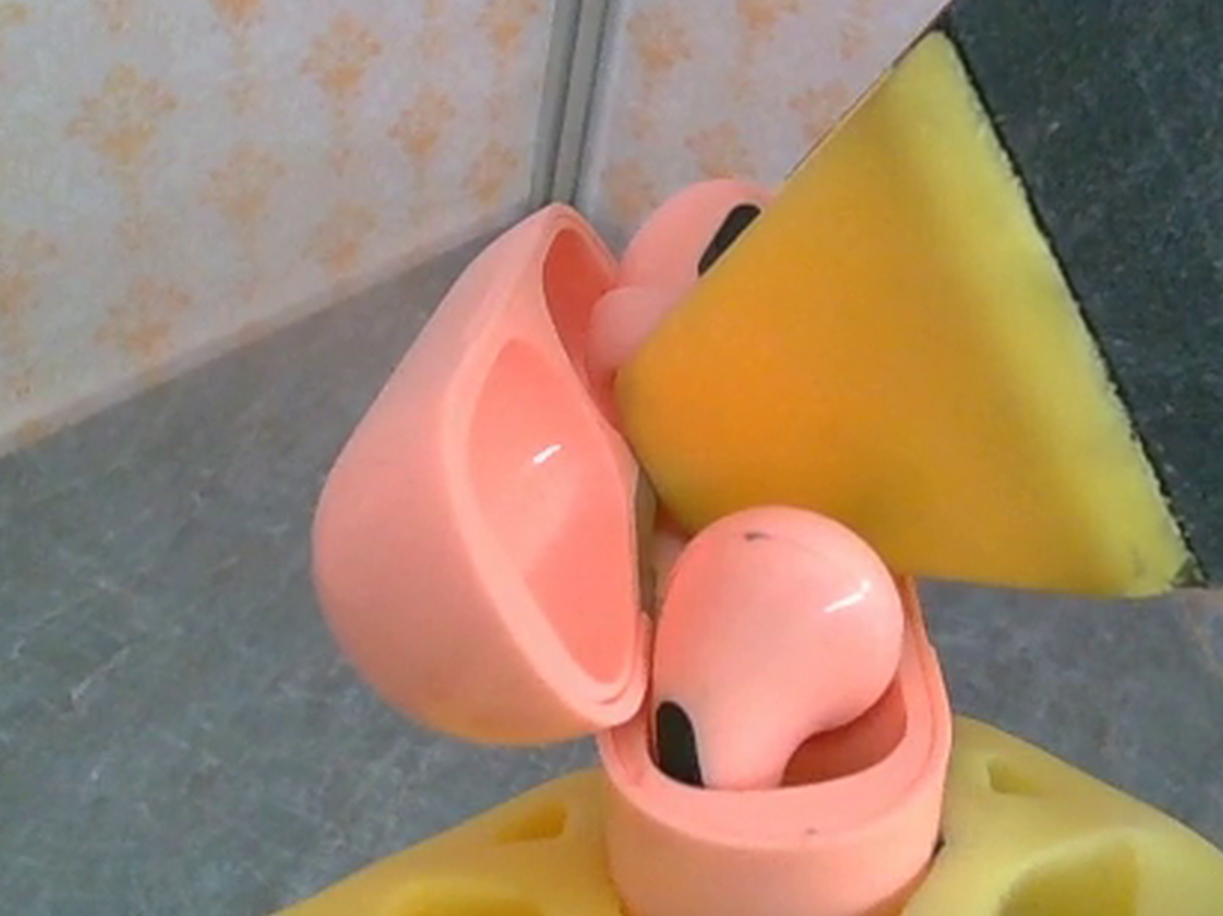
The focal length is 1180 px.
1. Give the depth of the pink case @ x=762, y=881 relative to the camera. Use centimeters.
Depth: 6.3 centimeters.
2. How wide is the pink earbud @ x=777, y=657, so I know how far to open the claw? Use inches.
It's about 0.6 inches across.
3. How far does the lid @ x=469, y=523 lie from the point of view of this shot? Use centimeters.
Roughly 5.7 centimeters.
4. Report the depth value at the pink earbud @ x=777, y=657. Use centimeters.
I'd estimate 6.7 centimeters.
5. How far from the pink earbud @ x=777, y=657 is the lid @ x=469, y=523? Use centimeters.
2.0 centimeters
